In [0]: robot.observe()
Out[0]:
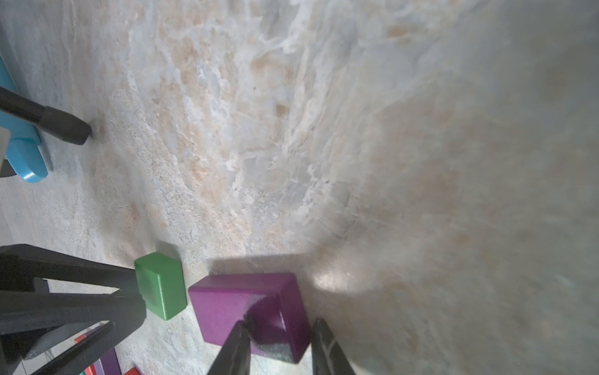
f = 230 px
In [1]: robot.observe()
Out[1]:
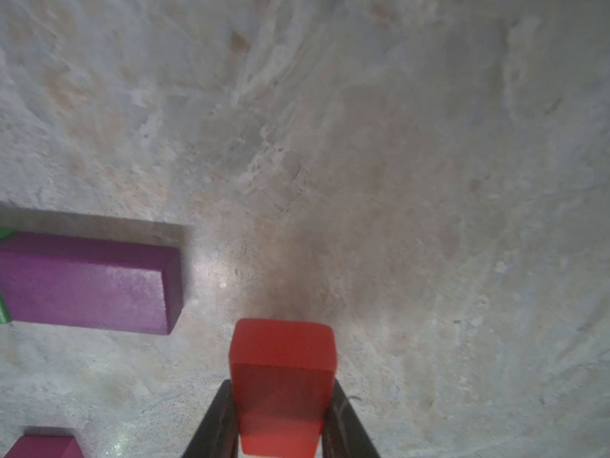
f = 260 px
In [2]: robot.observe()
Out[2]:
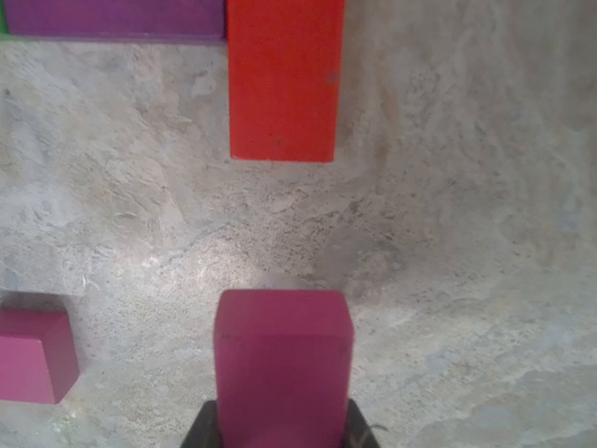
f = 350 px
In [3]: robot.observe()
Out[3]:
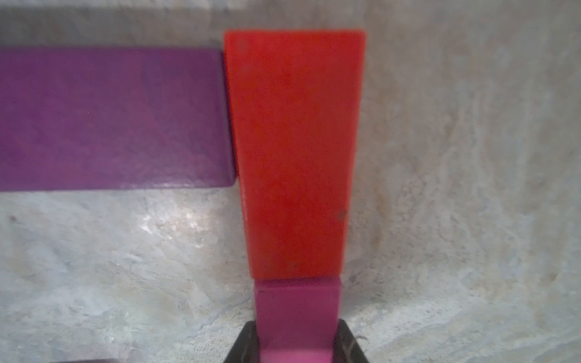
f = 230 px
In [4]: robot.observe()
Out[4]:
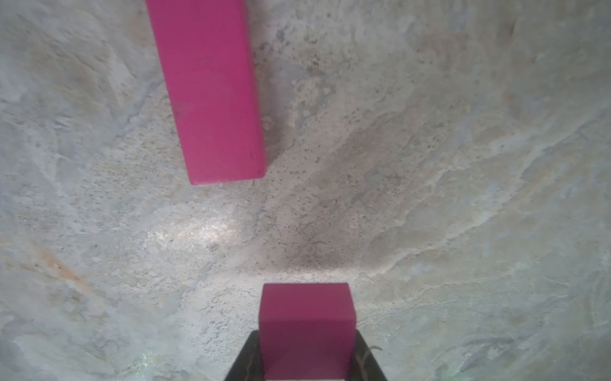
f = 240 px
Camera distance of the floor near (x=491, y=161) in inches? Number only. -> 4.4
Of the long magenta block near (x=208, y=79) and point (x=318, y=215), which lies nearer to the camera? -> long magenta block near (x=208, y=79)
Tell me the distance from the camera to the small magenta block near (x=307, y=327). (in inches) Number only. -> 3.0
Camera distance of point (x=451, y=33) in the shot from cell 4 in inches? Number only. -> 3.8
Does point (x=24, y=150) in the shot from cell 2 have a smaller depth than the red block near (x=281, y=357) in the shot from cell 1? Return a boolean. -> false
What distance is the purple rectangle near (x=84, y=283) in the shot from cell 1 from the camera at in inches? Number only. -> 3.3
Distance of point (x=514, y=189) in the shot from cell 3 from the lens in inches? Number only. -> 3.2
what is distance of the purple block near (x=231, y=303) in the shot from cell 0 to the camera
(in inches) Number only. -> 3.9
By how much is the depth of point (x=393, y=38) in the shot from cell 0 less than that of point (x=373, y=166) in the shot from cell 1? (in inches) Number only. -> 1.0
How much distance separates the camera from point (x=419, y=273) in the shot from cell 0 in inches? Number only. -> 3.0
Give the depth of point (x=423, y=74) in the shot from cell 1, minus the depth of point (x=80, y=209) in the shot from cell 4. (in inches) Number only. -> -1.0
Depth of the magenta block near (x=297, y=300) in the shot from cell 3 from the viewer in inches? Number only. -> 2.8
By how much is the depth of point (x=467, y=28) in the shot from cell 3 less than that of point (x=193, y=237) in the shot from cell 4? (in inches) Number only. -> 2.0
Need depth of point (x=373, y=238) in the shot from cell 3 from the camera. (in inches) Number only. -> 3.4
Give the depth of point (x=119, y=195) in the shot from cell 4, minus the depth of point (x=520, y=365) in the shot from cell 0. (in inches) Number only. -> 1.6
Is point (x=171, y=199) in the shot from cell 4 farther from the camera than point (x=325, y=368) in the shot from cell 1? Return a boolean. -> true
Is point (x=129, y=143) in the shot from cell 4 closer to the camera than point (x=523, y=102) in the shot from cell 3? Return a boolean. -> false
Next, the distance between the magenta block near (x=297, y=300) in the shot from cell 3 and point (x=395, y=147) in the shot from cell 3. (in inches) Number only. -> 2.2
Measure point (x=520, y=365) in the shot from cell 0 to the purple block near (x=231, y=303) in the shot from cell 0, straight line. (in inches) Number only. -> 3.8
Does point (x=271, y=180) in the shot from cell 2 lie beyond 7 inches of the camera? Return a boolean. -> false
